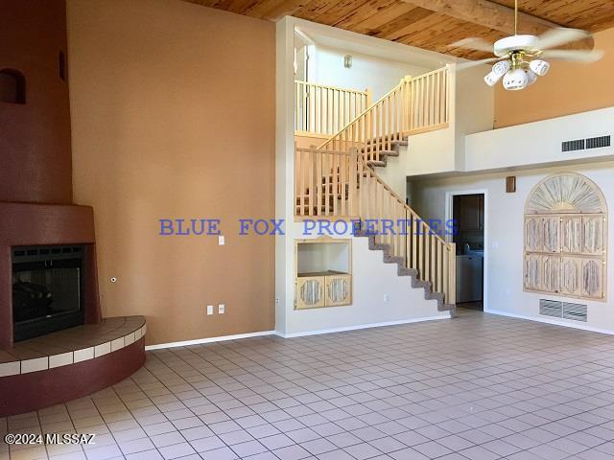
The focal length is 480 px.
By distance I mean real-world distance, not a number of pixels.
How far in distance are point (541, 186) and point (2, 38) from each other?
23.3 feet

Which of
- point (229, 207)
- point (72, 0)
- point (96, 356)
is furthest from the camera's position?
point (229, 207)

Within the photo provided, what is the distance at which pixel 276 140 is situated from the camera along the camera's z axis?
636 cm

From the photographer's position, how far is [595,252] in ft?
22.1

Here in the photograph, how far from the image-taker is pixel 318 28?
6.37m

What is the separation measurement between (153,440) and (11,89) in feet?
10.9

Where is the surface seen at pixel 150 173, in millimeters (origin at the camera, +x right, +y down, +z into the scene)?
(-1795, -642, 5508)

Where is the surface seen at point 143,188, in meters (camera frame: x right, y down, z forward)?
(-1.86, -0.47, 5.47)

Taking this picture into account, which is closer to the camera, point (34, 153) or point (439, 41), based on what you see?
point (34, 153)

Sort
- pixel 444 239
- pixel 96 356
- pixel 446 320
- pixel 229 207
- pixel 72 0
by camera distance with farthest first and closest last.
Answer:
pixel 444 239 > pixel 446 320 > pixel 229 207 > pixel 72 0 > pixel 96 356

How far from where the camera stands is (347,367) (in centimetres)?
495

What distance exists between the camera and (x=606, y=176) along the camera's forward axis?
6.58m

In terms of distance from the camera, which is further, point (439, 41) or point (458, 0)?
point (439, 41)

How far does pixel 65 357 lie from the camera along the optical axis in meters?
3.88

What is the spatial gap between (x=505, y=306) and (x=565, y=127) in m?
3.06

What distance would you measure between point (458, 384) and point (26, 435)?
3.50 metres

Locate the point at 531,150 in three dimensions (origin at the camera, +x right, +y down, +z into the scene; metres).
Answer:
(3.21, -1.14, 6.90)

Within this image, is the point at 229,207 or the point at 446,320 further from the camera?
the point at 446,320

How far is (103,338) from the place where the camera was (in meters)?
4.35

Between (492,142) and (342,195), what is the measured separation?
102 inches

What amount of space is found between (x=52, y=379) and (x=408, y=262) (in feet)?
16.6

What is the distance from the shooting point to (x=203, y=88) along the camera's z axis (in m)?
5.82

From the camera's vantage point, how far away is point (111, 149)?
17.3ft
